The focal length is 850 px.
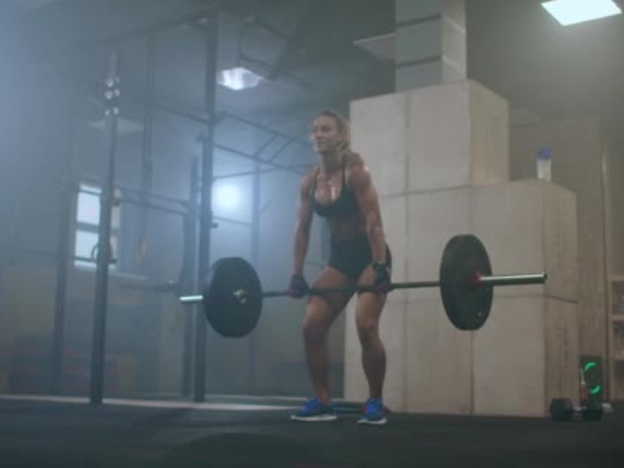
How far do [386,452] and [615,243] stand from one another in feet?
23.7

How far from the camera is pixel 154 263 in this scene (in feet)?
39.5

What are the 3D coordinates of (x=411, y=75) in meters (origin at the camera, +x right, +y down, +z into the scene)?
(0.70, -1.12, 5.96)

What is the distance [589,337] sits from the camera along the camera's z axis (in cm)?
791

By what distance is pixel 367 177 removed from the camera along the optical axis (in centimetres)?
375

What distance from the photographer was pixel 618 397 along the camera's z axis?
27.6 ft

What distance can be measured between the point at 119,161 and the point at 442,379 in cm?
768

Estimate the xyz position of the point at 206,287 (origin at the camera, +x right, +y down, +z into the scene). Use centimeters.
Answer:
(-46, 24, 374)

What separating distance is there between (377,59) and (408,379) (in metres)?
4.85

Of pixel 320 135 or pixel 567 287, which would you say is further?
pixel 567 287

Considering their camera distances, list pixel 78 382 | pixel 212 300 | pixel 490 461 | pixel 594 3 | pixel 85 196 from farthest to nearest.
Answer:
pixel 85 196
pixel 78 382
pixel 594 3
pixel 212 300
pixel 490 461

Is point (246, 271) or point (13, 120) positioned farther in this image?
point (13, 120)

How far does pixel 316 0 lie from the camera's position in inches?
315

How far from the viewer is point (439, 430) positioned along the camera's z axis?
3.47 m

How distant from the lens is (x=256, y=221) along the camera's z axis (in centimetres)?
1242

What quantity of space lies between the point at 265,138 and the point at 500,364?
7721 millimetres

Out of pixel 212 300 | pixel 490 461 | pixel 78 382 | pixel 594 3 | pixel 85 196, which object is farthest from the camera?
pixel 85 196

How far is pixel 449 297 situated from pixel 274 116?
8702 mm

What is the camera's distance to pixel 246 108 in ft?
37.4

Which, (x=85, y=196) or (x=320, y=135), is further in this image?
(x=85, y=196)

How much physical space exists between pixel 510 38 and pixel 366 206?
5153mm

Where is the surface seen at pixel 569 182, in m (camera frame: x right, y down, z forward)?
(2.54, -0.51, 8.30)

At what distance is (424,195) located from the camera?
214 inches
